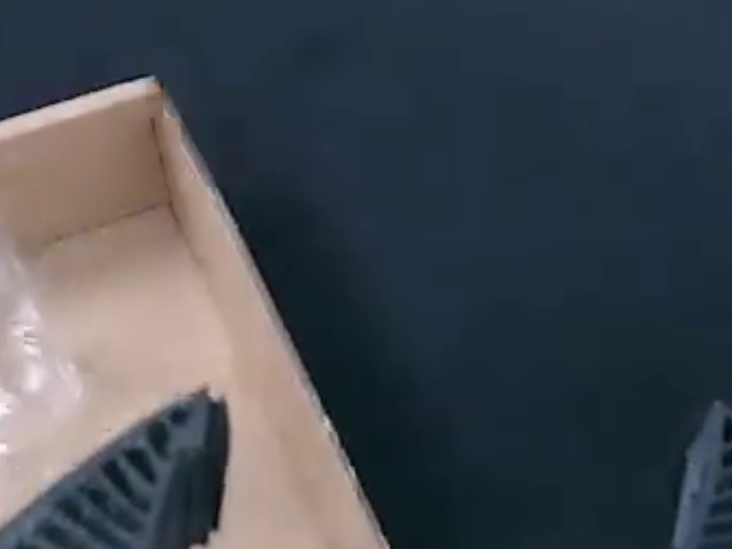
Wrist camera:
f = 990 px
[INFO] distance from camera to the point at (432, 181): 0.293 meters
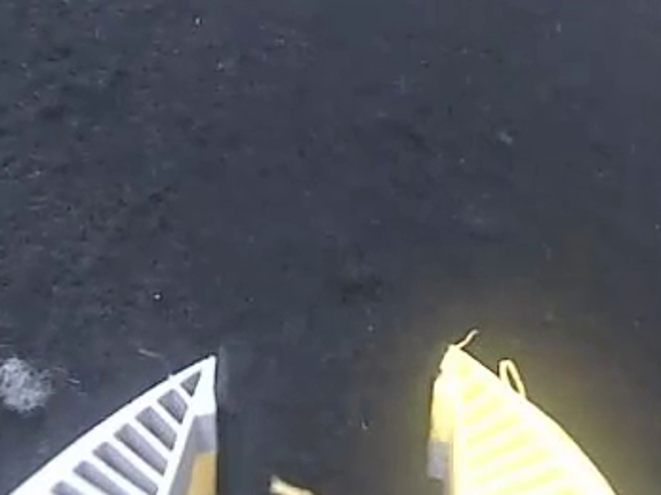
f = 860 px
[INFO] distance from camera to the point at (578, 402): 0.214 meters
